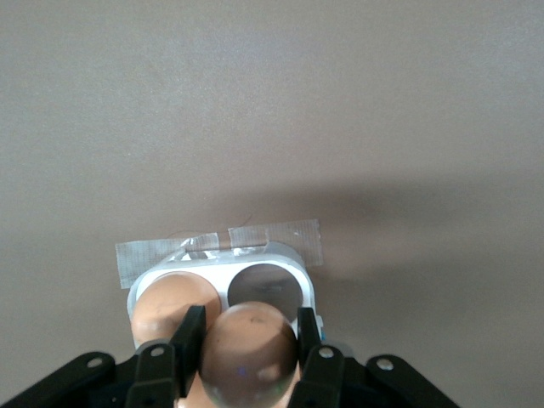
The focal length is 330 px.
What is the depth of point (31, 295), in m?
0.220
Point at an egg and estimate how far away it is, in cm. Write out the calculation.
Position in the image: (161, 308)
Endpoints: (132, 316), (216, 292)
Size in the image = √((216 − 132)² + (316 − 292)²) = 87 px
Physical size ≈ 4.1 cm
Depth = focal length × physical size ÷ size in the image = 330 × 4.1 ÷ 87 = 15.6 cm
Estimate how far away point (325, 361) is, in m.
0.111
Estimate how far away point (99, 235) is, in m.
0.212
